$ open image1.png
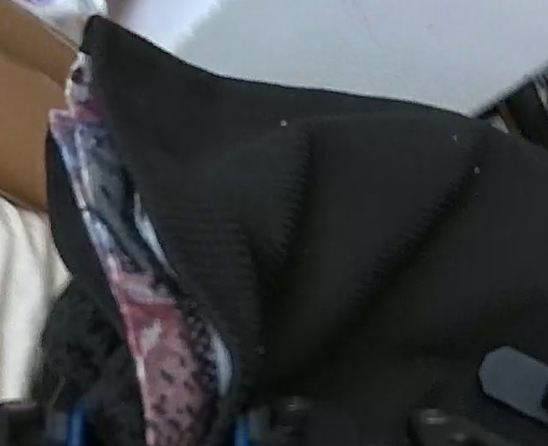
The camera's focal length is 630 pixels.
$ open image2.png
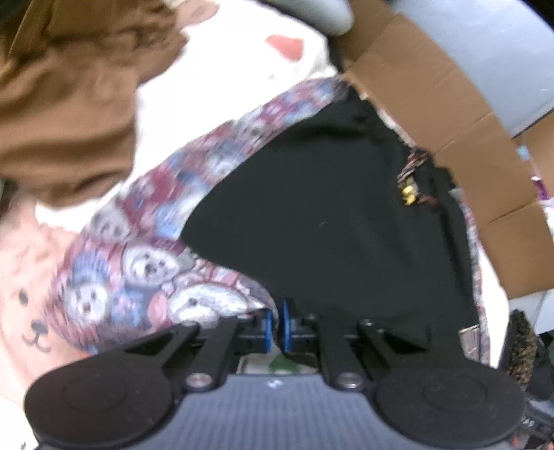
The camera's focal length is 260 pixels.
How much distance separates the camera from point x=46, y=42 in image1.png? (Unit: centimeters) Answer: 45.4 cm
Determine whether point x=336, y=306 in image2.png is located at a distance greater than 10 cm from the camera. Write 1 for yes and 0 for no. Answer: 1
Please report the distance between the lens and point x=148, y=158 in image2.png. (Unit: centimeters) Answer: 20.6 cm
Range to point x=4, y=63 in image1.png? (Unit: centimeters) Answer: 41.8 cm
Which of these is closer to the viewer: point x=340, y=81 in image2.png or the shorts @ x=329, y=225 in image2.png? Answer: the shorts @ x=329, y=225 in image2.png
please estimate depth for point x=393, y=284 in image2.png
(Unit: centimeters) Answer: 27.7 cm
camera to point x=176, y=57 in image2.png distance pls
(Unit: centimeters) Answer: 25.1 cm
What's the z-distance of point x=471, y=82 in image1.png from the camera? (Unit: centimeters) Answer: 48.4 cm
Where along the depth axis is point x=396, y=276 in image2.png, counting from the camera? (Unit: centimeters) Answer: 28.6 cm
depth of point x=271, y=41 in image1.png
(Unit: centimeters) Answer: 45.5 cm
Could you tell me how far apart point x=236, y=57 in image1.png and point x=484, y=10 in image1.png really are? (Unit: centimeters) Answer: 19.7 cm
